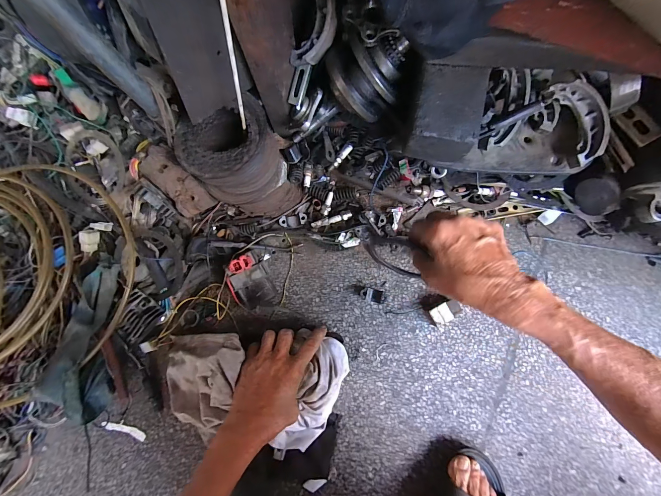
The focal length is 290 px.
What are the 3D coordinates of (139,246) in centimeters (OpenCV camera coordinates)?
(-28.3, -0.2, 43.2)

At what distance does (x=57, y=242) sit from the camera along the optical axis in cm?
44.2

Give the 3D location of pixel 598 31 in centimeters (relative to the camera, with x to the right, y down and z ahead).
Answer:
(19.0, -15.3, 20.7)

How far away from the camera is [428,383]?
44.5 centimetres

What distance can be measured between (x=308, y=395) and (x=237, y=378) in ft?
0.307

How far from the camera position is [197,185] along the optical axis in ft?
1.377

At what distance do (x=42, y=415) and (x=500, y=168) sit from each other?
0.750 metres

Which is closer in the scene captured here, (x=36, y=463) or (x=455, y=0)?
(x=455, y=0)

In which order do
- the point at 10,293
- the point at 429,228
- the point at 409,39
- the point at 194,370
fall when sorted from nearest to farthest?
the point at 429,228 < the point at 409,39 < the point at 194,370 < the point at 10,293

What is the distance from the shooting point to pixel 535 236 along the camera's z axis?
0.470 metres

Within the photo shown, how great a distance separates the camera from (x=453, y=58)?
0.311 metres

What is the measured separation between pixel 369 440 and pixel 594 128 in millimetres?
508

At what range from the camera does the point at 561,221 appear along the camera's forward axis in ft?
1.551

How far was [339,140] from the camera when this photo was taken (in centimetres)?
46.5

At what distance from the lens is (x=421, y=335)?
455 millimetres

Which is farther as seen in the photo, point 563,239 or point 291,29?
point 563,239

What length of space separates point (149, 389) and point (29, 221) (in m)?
0.314

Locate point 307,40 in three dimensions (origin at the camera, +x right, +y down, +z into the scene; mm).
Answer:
(-27, -242, 339)

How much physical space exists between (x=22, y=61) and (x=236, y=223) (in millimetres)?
405

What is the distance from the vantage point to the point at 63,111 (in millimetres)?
461

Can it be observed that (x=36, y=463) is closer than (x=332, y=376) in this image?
No

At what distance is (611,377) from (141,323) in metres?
0.522

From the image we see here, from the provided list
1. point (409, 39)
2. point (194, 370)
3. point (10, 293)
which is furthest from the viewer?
point (10, 293)
